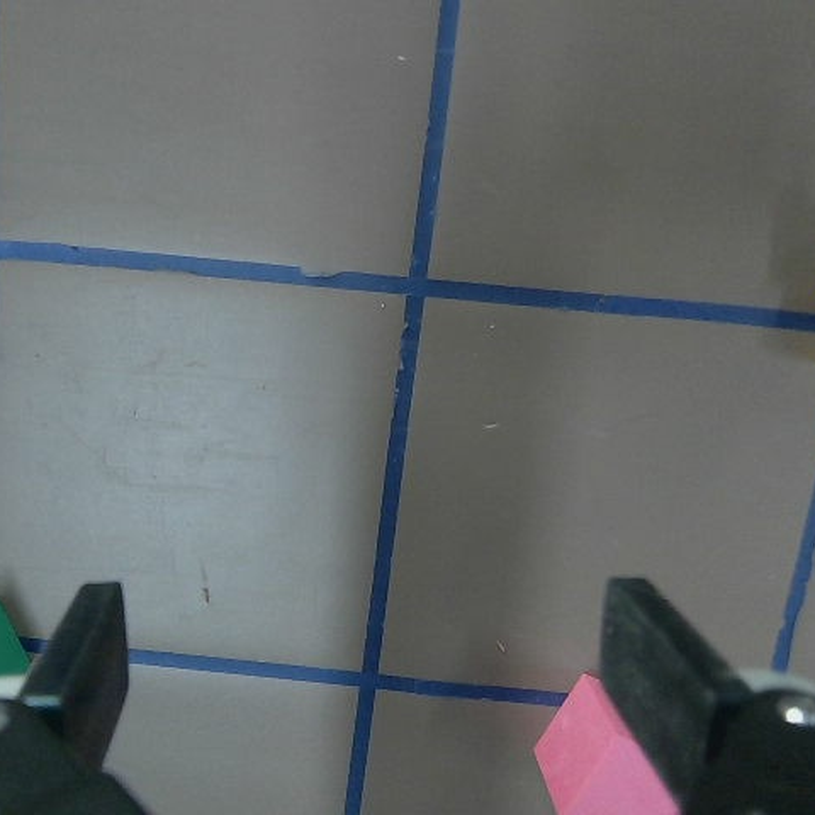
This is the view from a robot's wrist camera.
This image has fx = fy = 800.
### left or right to line up w/ the pink cube seen at (600, 773)?
right

### Identify whether the end effector should move up or down in the wrist image to point at the pink cube seen at (600, 773).
down

### What's the remaining forward stroke to the pink cube seen at (600, 773)? Give it in cm.
21.2 cm

